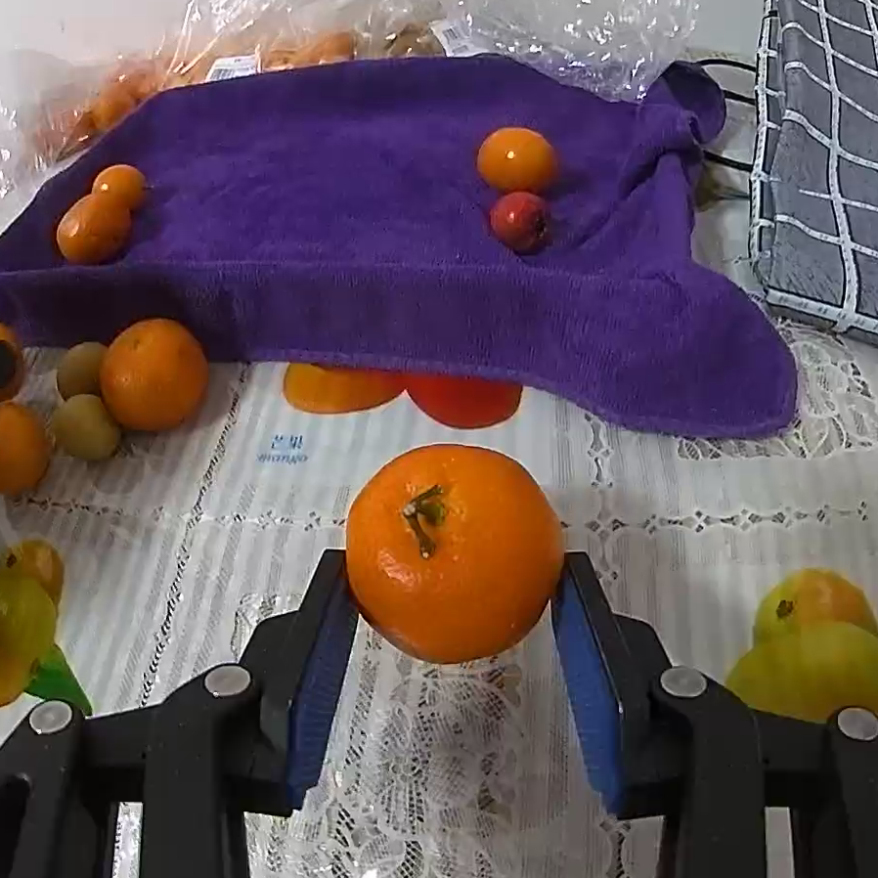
Cropping away the lower part of the picture bit by bit, which of the large orange near 451,533 or the small red fruit near 521,219 is the last to remain?
The small red fruit.
Leaving out the nearer of the small red fruit near 521,219 and the large orange near 451,533 to the camera, is the small red fruit near 521,219 the one left?
Yes.
If a sensor reports each object's distance from the lens in meters, which reading would be higher, the large orange near 451,533 or the small red fruit near 521,219?
The small red fruit.
